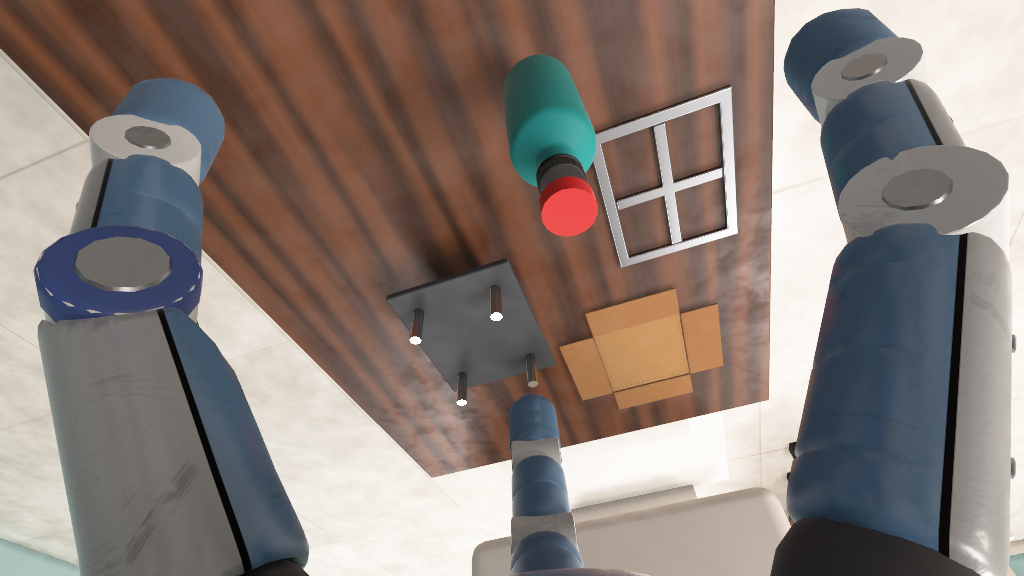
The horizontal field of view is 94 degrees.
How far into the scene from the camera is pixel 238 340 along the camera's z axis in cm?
169.6

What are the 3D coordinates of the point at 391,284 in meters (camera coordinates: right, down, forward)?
(-0.148, -0.004, 0.593)

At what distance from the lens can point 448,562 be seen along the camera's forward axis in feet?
10.478

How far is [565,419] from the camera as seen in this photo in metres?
0.812

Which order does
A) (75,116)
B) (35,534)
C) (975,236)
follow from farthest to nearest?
(35,534) > (75,116) > (975,236)

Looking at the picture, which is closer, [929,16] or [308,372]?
[929,16]

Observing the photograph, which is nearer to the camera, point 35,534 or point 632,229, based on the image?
point 632,229

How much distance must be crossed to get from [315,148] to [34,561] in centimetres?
374.2

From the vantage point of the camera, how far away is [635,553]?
2.656ft

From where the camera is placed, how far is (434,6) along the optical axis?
15.61 inches

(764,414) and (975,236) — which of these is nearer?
(975,236)

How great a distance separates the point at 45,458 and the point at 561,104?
9.511 feet

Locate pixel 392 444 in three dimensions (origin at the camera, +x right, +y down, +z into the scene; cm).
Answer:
(-54.4, 71.2, 219.9)

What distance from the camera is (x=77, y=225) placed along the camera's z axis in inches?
2.80

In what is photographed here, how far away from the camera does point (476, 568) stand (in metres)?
0.883

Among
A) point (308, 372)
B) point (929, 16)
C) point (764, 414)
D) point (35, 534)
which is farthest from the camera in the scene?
point (35, 534)

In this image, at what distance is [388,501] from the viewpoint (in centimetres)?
256.9

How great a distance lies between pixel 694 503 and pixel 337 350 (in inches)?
25.54

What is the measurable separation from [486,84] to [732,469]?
2.666 metres

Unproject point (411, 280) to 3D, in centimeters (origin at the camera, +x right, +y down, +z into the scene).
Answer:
(-12.3, -0.9, 59.0)

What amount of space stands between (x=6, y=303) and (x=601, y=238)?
6.434ft

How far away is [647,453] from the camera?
1242 mm
